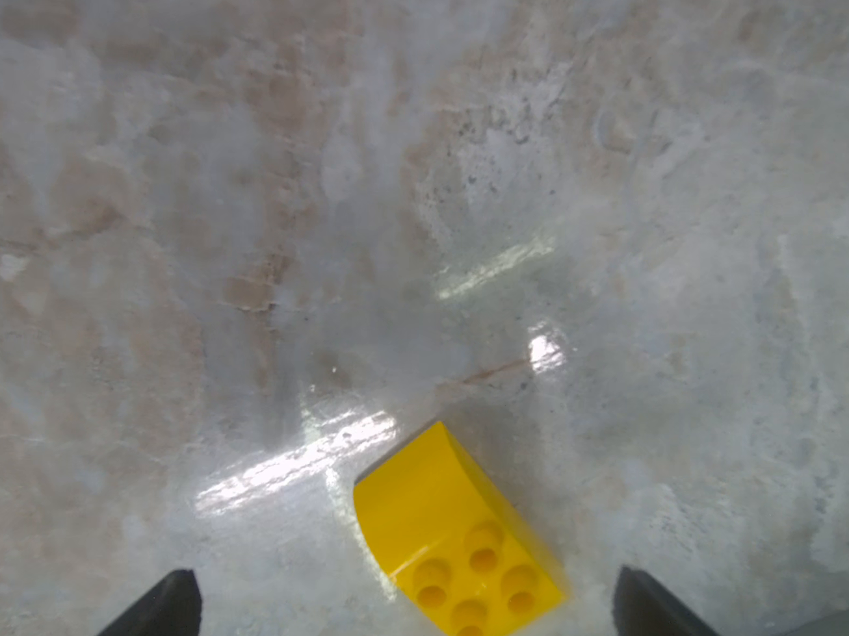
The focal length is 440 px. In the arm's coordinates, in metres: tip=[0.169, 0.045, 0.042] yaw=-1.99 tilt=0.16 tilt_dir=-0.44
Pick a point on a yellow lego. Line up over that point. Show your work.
Yellow lego: pixel (455, 547)
Going straight down, the gripper lands at: (406, 548)
Error right in the picture ≈ 0.012 m
Error up in the picture ≈ 0.000 m
Picture right, in the arm's axes = (cos(yaw), sin(yaw)) = (cos(-1.99), sin(-1.99)) = (-0.407, -0.913)
Picture up, in the arm's axes = (-sin(yaw), cos(yaw)) = (0.913, -0.407)
Move = error right × picture right + error up × picture up = 0.012 × (-0.407, -0.913) + 0.000 × (0.913, -0.407) = (-0.005, -0.011) m
Target = tip + move = (0.169, 0.045) + (-0.005, -0.011) = (0.164, 0.034) m
Length of the move = √((-0.005)² + (-0.011)²) = 0.012 m
Lined up already (within 0.02 m)? 0.012 < 0.02, so yes
